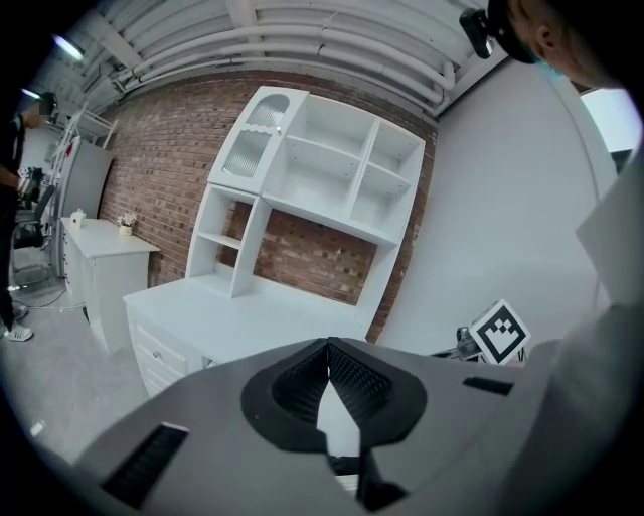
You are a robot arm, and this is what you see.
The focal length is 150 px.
- distance pixel [236, 310] and pixel [311, 178]
(in cm) Use a full sentence.
- Going straight from pixel [236, 310] to pixel [311, 178] covers 81.9 cm.
- Pixel [256, 135] vs pixel [311, 178]: is the first one nearer the camera? Return a boolean.
- True
- Please compute the straight-line distance between pixel [248, 141] and pixel [256, 135]. (in cm) Use a full sentence.
- The distance of pixel [248, 141] from pixel [256, 135] is about 4.9 cm.
- What distance separates pixel [454, 223] from pixel [391, 195]? (in cm) Tell me briefly.
- Straight-line distance, pixel [454, 223] to pixel [391, 195]: 40.9 cm.
- How far does the camera sit from pixel [236, 310]? (in cm) Use a full sentence.
- The distance between the lens and pixel [236, 310] is 58.7 cm.
- Checking: how far is pixel [248, 141] from my camera right now? (in cm) Use a full sentence.
- Along the camera's viewing axis, pixel [248, 141] is 58.8 cm out.
- When you look at this photo, can you tell me which of the two, pixel [391, 195] or pixel [294, 130], is positioned farther away from the camera that took it? Use a full sentence.
- Between pixel [391, 195] and pixel [294, 130], the greater distance from the camera belongs to pixel [391, 195].
